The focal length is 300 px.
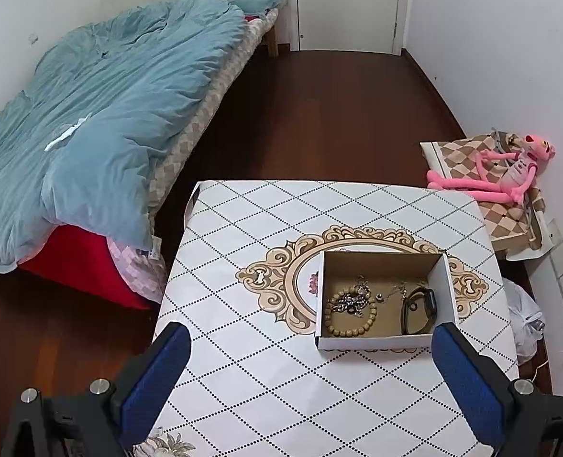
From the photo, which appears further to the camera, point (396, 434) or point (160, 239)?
point (160, 239)

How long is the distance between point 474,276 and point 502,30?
108.0 cm

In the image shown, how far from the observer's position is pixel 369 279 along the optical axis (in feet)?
1.414

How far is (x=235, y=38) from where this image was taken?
102.0 cm

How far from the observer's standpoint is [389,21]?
6.004 ft

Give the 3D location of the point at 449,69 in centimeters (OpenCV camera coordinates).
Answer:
(92.2, -91.8, 127.6)

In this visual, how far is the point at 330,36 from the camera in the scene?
6.652 ft

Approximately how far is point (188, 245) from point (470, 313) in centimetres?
48.8

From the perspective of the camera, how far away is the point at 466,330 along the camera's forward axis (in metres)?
0.361

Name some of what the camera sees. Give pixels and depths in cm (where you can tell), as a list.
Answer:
- box (381, 297): 40.7 cm
- bead bracelet (351, 314)

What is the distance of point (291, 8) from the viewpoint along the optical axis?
6.054 feet

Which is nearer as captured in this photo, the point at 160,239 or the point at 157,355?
the point at 157,355

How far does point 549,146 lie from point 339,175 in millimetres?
853

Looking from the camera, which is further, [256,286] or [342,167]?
[342,167]

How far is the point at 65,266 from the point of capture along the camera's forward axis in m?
0.653

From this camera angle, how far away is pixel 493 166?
2.759ft

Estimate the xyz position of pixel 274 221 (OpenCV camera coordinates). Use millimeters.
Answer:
(-13, -13, 518)

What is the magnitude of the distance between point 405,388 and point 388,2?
251.2cm
